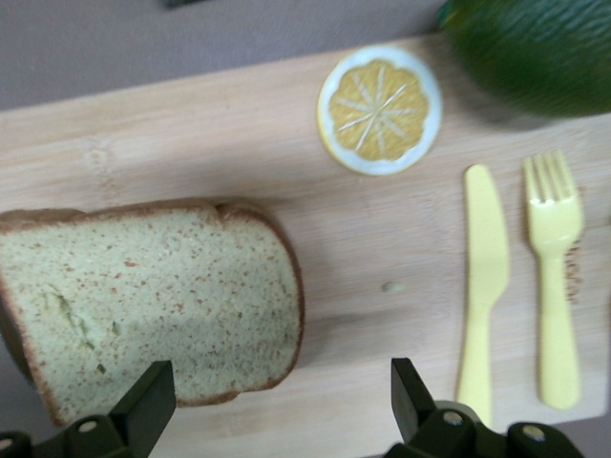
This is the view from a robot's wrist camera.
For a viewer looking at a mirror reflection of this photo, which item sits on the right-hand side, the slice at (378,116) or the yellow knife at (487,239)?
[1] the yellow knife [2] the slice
2
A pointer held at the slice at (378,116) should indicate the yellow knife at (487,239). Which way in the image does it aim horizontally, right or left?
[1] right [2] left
1
